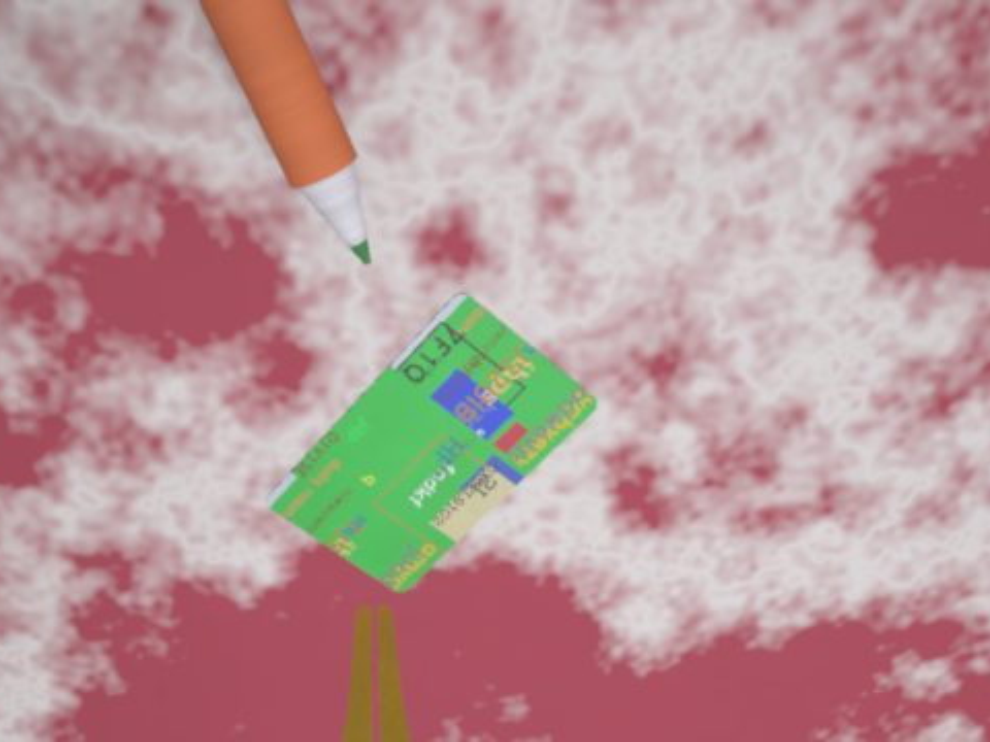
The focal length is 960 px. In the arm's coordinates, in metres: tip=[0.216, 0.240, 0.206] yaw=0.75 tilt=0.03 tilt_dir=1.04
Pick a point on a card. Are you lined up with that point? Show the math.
Card: at (432, 446)
Spot straight below the gripper: (353, 298)
Gap right in the picture ≈ 0.022 m
Gap up in the picture ≈ -0.045 m
Picture right, in the arm's axes = (cos(yaw), sin(yaw)) = (cos(0.75), sin(0.75)) = (0.732, 0.682)
Picture up, in the arm's axes = (-sin(yaw), cos(yaw)) = (-0.682, 0.732)
Move = gap right × picture right + gap up × picture up = 0.022 × (0.732, 0.682) + (-0.045) × (-0.682, 0.732) = (0.047, -0.018) m
New position = tip + move = (0.216, 0.240) + (0.047, -0.018) = (0.263, 0.222) m
Distance to move = √(0.047² + (-0.018)²) = 0.050 m
Lined up (within 0.02 m)? 0.050 ≥ 0.02, so no
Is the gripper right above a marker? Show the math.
Marker: at (293, 108)
Spot straight below the gripper: (353, 298)
Gap right in the picture ≈ -0.012 m
Gap up in the picture ≈ 0.053 m
Picture right, in the arm's axes = (cos(yaw), sin(yaw)) = (cos(0.75), sin(0.75)) = (0.732, 0.682)
Picture up, in the arm's axes = (-sin(yaw), cos(yaw)) = (-0.682, 0.732)
Move = gap right × picture right + gap up × picture up = -0.012 × (0.732, 0.682) + 0.053 × (-0.682, 0.732) = (-0.045, 0.031) m
New position = tip + move = (0.216, 0.240) + (-0.045, 0.031) = (0.171, 0.271) m
Distance to move = √((-0.045)² + 0.031²) = 0.055 m
Lined up (within 0.02 m)? 0.055 ≥ 0.02, so no
